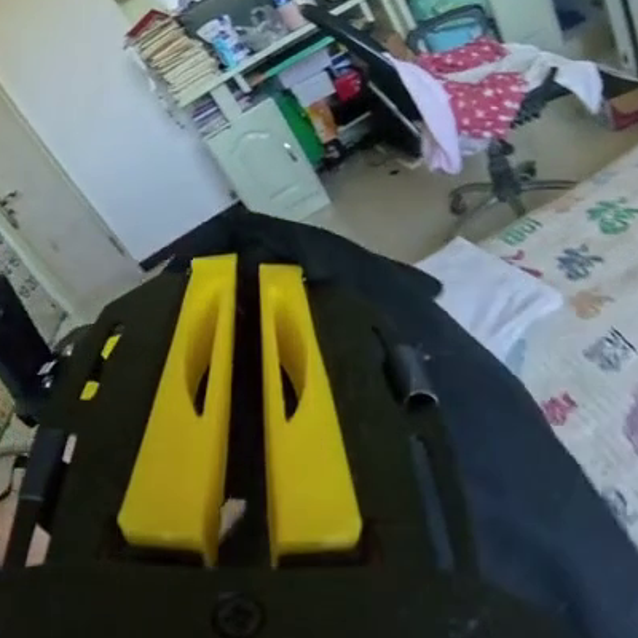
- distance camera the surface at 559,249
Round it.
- 0.8 m
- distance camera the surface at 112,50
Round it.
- 2.0 m
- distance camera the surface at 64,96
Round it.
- 2.1 m
